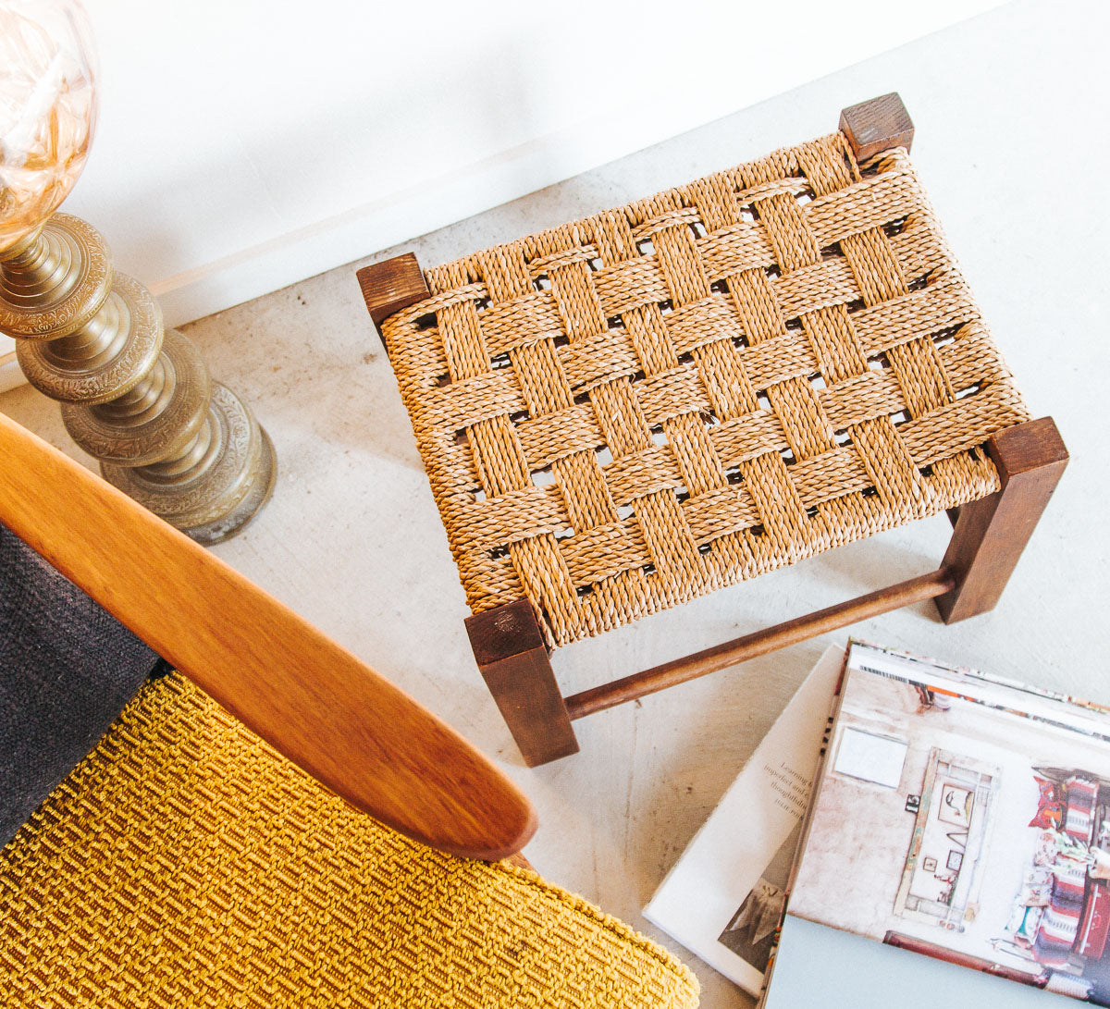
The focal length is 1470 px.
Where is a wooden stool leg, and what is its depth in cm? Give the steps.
Location: (1001, 517)
Edges: (953, 621), (1050, 417)
Size in the image = √((1050 - 953)² + (621 - 417)²) = 226 px
True size ≈ 15.0 cm
Distance from the camera = focal length · true size / size in the image = 1470 · 15.0 / 226 = 97.6 cm
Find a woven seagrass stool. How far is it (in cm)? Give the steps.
Location: (709, 411)
Edges: (437, 488), (986, 327)
Size in the image = √((986 - 437)² + (488 - 327)²) = 572 px
True size ≈ 36.9 cm
Distance from the camera = focal length · true size / size in the image = 1470 · 36.9 / 572 = 94.8 cm
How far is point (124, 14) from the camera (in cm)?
100.2
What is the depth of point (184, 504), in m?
1.197
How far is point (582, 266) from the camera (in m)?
0.981
